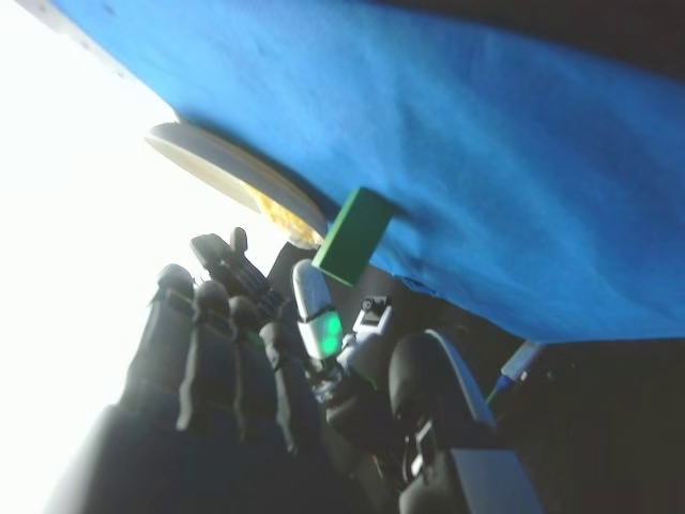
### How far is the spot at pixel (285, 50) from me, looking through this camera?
11.5 centimetres

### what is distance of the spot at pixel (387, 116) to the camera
12.4 centimetres

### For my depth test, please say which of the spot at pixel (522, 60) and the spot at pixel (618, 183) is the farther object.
The spot at pixel (618, 183)

